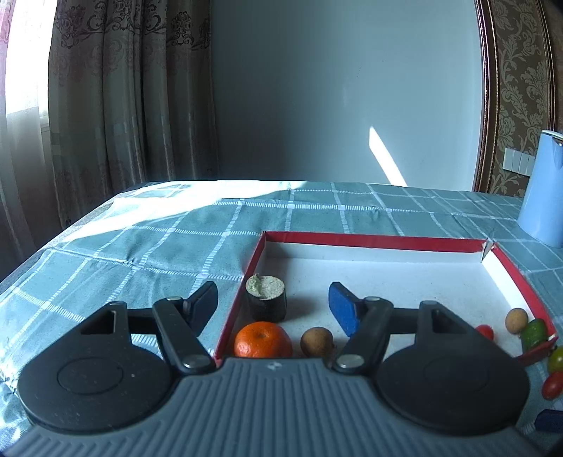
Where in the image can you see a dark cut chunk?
(265, 297)

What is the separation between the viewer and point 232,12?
965 mm

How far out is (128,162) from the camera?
0.756 meters

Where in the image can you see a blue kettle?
(545, 190)

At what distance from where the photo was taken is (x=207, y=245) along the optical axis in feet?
1.153

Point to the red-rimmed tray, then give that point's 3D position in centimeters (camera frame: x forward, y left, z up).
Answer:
(369, 242), at (30.4, -11.6, -2.3)

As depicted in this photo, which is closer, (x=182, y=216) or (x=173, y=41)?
(x=182, y=216)

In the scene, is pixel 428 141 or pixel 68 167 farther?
pixel 428 141

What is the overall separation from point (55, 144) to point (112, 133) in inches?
8.09

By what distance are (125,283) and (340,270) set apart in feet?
0.828

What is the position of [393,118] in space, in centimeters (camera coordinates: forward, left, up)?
(94.3, -49.3, 42.9)

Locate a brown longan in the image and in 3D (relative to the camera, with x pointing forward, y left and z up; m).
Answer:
[316, 341], at (0.180, -0.032, -0.089)

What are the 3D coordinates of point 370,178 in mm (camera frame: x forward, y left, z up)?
(1083, -419, 193)

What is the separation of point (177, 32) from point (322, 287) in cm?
118.4

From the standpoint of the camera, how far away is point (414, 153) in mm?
963

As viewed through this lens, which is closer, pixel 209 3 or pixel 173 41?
pixel 173 41

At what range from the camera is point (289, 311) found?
0.779 ft

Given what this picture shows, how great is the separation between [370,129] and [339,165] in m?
0.211

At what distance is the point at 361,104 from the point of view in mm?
971

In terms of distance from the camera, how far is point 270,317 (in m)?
0.219

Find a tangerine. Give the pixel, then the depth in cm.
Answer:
(263, 339), 16.9 cm

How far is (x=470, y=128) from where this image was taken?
80.7cm
